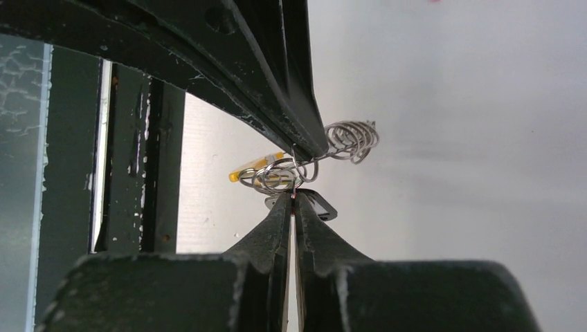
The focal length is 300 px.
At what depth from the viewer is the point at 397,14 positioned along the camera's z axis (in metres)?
0.347

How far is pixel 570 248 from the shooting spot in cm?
34.3

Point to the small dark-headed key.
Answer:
(317, 206)

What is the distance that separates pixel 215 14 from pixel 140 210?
322mm

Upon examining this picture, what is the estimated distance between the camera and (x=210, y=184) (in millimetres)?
347

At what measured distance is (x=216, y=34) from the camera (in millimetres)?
85

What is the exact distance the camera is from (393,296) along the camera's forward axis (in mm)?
31

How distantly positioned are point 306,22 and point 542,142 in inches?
14.06

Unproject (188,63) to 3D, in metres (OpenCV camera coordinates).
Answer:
(-0.034, -0.033, 0.095)

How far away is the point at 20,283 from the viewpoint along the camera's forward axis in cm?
34.2

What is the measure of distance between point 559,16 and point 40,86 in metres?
0.612

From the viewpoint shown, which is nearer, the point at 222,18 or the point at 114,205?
the point at 222,18

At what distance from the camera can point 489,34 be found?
0.346 m

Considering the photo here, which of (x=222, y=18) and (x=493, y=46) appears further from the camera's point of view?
(x=493, y=46)

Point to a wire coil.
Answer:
(353, 140)

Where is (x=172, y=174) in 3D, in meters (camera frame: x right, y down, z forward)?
(-0.147, 0.010, 0.353)

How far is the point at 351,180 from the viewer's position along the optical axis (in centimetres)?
34.6

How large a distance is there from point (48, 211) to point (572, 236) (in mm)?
610

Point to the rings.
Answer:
(280, 174)
